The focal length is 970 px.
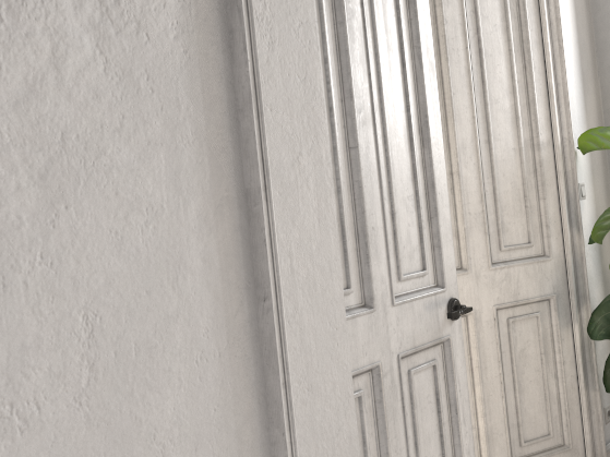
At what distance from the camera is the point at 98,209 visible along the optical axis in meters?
2.08

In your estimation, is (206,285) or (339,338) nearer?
(206,285)

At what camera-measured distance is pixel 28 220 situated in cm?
193

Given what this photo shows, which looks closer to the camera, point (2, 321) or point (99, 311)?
point (2, 321)

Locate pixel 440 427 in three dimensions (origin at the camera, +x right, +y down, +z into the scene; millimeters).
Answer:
(467, 683, 3342)

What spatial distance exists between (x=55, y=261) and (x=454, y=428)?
1.88 meters

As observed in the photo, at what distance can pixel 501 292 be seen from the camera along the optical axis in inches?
164

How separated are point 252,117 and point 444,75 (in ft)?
5.83

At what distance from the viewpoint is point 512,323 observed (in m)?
4.21

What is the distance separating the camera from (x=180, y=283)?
2275mm

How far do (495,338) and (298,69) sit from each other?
6.14 feet

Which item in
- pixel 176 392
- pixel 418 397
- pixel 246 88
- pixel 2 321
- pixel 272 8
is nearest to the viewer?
pixel 2 321

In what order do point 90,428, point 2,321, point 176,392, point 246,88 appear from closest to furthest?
point 2,321 → point 90,428 → point 176,392 → point 246,88

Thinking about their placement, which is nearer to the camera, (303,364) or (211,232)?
(211,232)

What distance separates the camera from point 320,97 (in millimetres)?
2810

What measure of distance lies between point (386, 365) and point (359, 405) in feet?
0.57

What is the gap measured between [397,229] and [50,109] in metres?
1.47

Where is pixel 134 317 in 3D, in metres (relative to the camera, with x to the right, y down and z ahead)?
(-0.37, 0.20, 2.15)

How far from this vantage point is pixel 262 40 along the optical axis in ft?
8.53

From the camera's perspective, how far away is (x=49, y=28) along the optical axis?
201cm

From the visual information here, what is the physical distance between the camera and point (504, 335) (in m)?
4.18

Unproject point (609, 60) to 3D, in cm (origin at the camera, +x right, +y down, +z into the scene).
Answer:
(156, -86, 489)

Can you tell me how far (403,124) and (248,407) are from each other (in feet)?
4.13
